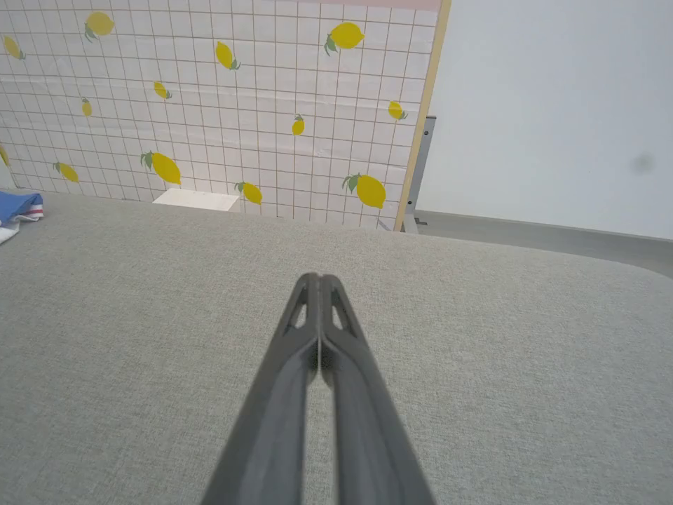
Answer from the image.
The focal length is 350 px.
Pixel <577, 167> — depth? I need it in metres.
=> Somewhere near 0.984 metres.
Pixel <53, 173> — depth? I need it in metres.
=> Somewhere near 0.951 metres.
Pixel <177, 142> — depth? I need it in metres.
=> Somewhere near 0.862 metres.
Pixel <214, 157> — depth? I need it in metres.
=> Somewhere near 0.878 metres.
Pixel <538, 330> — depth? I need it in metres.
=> Somewhere near 0.323 metres.
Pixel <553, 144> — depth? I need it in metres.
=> Somewhere near 0.955 metres.
